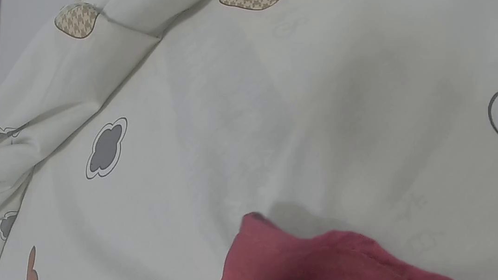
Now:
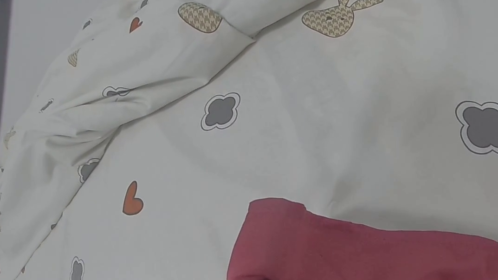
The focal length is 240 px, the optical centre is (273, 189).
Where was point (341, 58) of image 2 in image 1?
[268, 38]
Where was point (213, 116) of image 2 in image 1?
[97, 157]
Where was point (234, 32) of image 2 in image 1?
[120, 30]
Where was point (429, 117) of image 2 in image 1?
[441, 125]
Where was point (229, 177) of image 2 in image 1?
[103, 258]
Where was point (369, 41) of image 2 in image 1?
[314, 4]
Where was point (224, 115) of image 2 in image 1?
[108, 155]
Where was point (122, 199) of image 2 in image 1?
[26, 269]
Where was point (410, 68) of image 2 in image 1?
[389, 35]
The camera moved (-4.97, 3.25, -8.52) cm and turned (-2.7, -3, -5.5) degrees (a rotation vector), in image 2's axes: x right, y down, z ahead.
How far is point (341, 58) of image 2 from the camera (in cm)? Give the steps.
Match in image 1: (268, 38)
Lens distortion: too large to triangulate
Depth ~ 19.5 cm
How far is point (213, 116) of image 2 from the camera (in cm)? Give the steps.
Match in image 1: (97, 157)
Lens distortion: too large to triangulate
Depth ~ 23.2 cm
